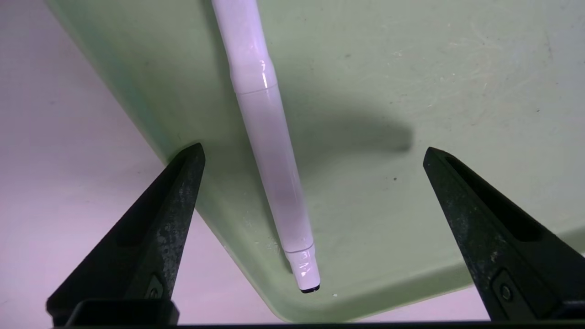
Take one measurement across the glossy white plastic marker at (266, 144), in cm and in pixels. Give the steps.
Actual size ≈ 1.6 cm
Opposite edges: (252, 148), (289, 139)
Size in pixels = √((289 − 252)² + (148 − 139)²) = 38 px
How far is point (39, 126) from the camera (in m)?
0.123
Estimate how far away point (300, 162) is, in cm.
13.6
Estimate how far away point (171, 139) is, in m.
0.127
